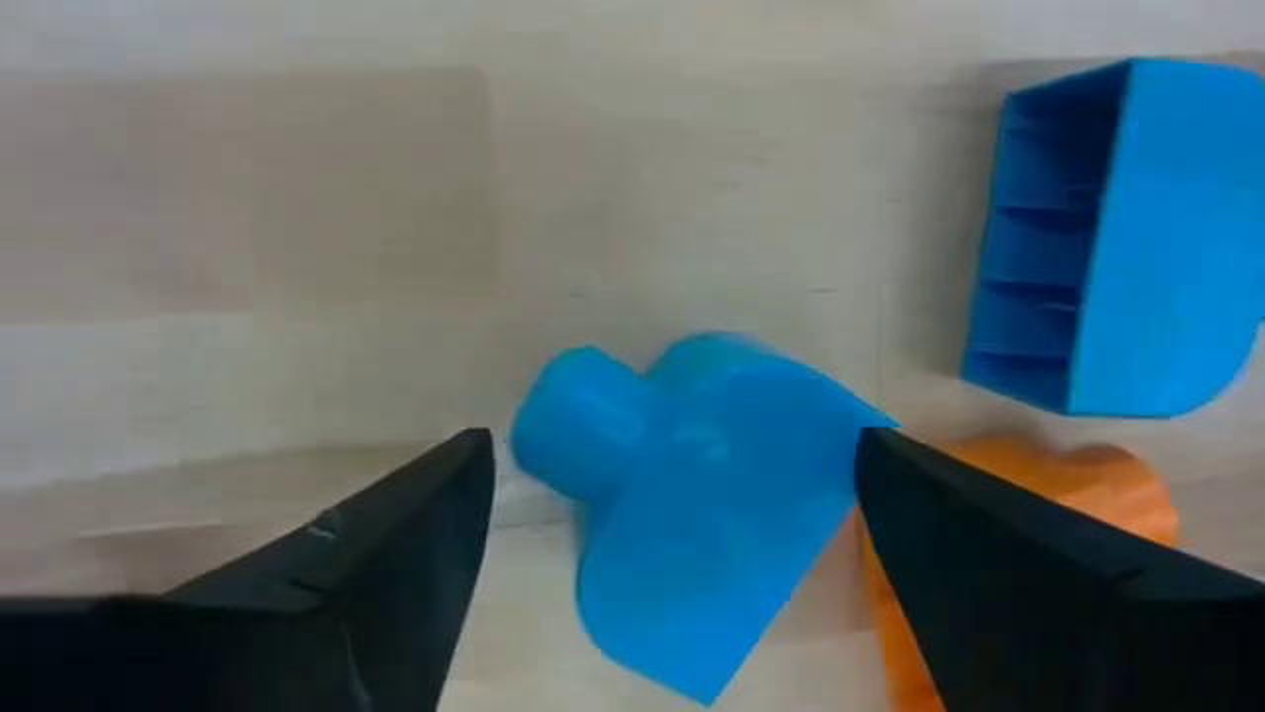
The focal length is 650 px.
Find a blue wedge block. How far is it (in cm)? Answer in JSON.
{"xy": [690, 503], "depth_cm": 11.0}
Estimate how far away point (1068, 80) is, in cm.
11.9
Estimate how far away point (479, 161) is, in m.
0.121
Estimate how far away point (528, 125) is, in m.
0.121
